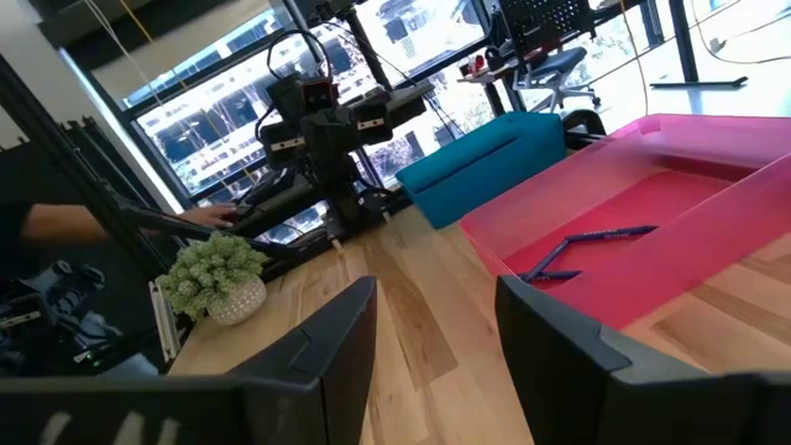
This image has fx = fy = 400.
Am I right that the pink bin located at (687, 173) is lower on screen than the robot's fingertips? no
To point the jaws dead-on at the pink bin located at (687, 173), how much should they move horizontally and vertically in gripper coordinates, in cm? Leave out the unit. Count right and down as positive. 29.8, 4.5
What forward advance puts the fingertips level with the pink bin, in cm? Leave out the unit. 33.0
